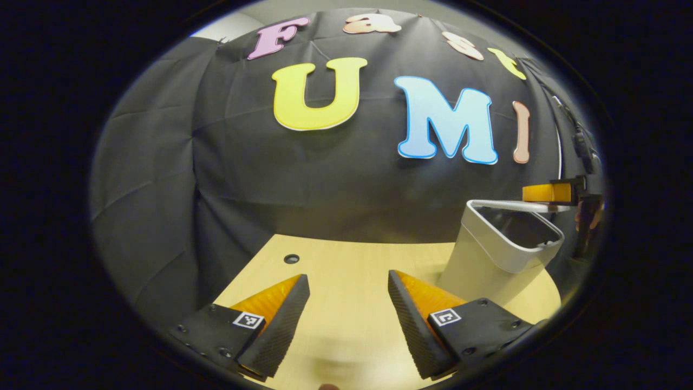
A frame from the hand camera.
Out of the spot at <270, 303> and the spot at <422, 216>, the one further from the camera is the spot at <422, 216>.
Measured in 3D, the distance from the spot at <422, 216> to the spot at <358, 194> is 25.0 cm.
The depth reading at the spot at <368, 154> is 52.3 cm.
